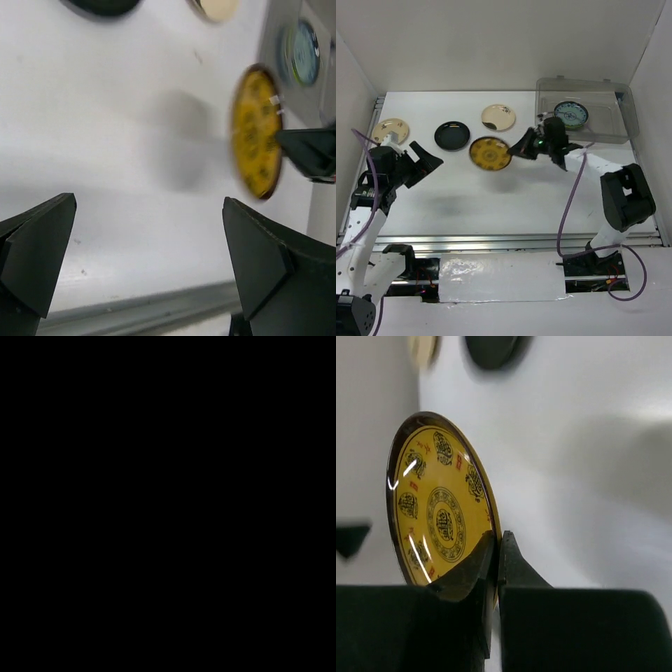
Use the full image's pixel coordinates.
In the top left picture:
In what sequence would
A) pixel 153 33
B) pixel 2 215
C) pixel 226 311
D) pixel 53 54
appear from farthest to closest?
pixel 226 311
pixel 153 33
pixel 53 54
pixel 2 215

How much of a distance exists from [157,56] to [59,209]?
0.325m

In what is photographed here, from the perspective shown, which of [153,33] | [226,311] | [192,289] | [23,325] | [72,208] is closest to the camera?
[23,325]

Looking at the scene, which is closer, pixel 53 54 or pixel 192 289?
pixel 53 54

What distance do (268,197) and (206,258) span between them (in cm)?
20.5

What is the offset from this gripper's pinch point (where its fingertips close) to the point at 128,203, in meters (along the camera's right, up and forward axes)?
(-0.043, -0.030, 0.226)

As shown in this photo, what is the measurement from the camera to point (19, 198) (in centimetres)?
28.1

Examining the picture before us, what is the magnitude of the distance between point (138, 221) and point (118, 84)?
0.618 feet

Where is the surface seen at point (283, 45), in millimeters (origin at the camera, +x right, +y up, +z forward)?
(252, 269, 609)

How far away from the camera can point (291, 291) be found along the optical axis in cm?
7.3

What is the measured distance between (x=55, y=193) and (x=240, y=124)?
0.716ft

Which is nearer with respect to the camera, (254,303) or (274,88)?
(254,303)

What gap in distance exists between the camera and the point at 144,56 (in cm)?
37.9

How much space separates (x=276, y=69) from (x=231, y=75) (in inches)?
6.87

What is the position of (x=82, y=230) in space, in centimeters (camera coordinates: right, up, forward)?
(-10.5, -7.6, 33.1)

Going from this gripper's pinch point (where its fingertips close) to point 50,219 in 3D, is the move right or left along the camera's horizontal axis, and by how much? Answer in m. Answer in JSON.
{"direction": "left", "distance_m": 0.039}

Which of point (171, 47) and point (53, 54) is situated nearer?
point (53, 54)

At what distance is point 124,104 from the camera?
14.23 inches

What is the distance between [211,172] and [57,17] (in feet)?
1.074

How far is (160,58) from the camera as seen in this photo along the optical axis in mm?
399

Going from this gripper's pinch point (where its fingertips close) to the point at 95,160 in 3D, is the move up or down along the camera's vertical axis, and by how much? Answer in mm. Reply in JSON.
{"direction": "up", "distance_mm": 27}

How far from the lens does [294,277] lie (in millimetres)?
72

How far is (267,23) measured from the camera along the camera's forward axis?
590mm

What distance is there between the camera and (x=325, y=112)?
0.823 meters

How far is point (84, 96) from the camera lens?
32.4cm

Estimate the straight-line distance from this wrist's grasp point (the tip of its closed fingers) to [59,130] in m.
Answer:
0.201

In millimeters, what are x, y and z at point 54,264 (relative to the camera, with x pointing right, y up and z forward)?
(-51, -44, 121)
